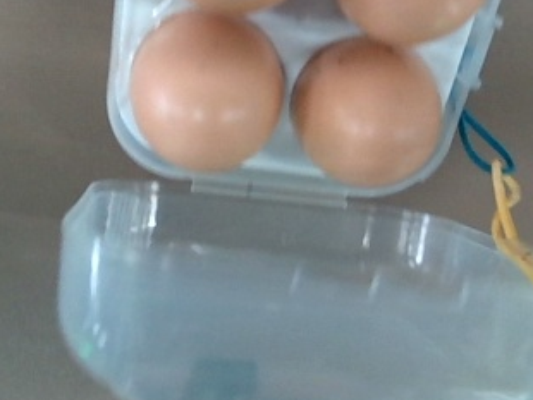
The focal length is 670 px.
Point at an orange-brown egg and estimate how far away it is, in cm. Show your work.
Pixel: (367, 100)
Endpoints: (293, 112), (441, 112)
Apparent span = 441 − 293 = 148 px
Real span ≈ 4.0 cm
Distance from the camera = focal length × real span / apparent span = 670 × 4.0 / 148 = 18.1 cm
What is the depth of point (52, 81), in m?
0.216
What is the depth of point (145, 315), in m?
0.161
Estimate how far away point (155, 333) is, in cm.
15.9
